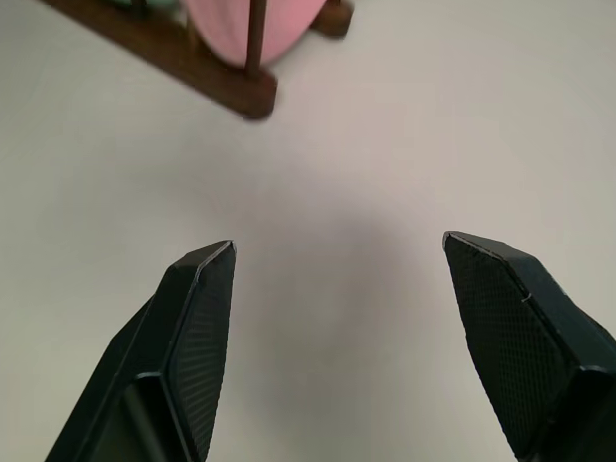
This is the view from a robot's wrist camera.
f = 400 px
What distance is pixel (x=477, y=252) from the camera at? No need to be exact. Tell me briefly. Seen from the camera, pixel (x=477, y=252) lies at a depth of 8cm.
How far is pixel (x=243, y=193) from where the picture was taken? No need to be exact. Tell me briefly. From the lens, pixel (x=243, y=193) is about 20cm away.
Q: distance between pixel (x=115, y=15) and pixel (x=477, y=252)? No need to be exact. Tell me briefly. Straight-line distance, pixel (x=115, y=15) to pixel (x=477, y=252): 26cm.
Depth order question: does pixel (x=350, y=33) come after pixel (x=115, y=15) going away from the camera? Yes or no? yes
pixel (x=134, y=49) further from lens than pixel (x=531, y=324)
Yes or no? yes
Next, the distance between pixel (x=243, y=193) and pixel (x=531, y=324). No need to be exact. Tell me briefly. Pixel (x=243, y=193) and pixel (x=531, y=324) sit about 16cm from each other.
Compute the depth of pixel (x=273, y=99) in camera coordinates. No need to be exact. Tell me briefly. The distance between the lens and pixel (x=273, y=99) is 23cm.
